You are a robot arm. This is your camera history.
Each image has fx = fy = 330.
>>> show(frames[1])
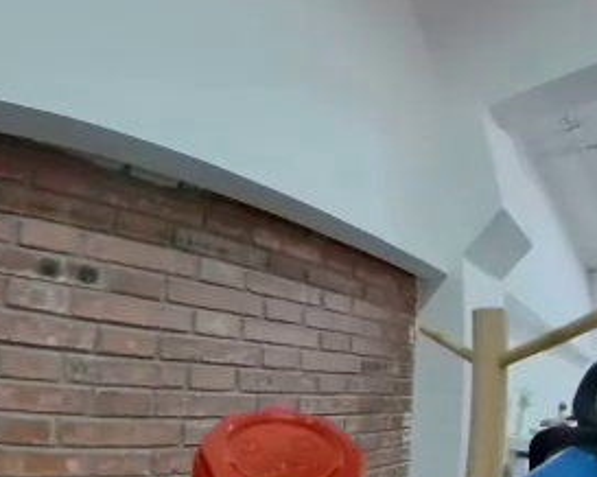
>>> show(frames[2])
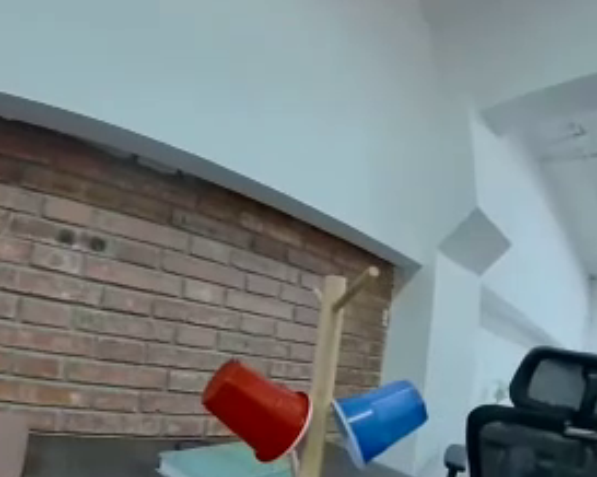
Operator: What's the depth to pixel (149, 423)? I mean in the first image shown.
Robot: Looks like 52.5 centimeters.
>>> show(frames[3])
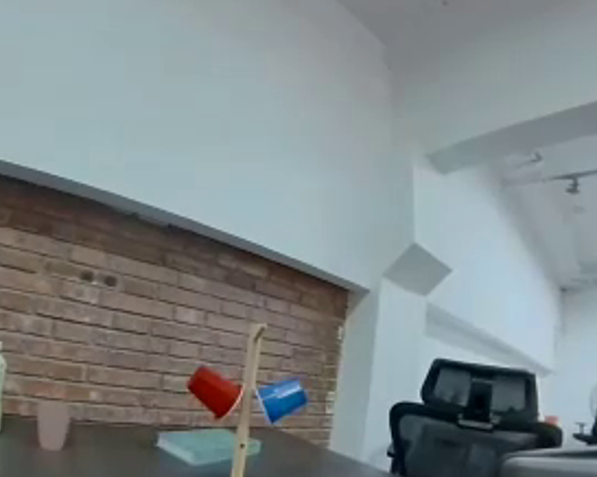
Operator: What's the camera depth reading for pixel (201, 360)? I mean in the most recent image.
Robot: About 105.5 centimeters.
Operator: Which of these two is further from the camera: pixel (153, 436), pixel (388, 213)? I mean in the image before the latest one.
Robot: It would be pixel (388, 213).
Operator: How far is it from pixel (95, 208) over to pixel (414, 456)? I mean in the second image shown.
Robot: About 124.6 centimeters, straight-line.
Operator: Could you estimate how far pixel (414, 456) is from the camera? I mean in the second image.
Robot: About 96.0 centimeters from the camera.
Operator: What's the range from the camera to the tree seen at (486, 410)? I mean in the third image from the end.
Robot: 15.6 centimeters from the camera.
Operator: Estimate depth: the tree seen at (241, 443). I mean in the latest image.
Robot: It's 47.8 centimeters away.
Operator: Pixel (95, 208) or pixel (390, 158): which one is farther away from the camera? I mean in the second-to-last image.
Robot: Probably pixel (390, 158).
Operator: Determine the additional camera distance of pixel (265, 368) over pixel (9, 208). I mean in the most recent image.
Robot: My estimate is 43.2 centimeters.
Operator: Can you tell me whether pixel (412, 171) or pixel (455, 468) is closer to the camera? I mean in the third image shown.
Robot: Pixel (455, 468) is nearer the lens.
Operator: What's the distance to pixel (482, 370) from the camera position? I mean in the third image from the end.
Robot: I'd estimate 16.5 centimeters.
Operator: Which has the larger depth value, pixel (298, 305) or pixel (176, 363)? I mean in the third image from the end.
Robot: Pixel (298, 305) is the farther one.
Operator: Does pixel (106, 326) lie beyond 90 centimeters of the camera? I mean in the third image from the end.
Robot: no
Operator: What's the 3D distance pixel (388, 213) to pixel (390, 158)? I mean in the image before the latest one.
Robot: Best guess: 21.8 centimeters.
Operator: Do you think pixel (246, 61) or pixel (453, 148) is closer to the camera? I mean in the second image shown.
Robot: Pixel (246, 61) is closest.
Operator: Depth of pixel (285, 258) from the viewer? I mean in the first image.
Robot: Its depth is about 85.9 centimeters.
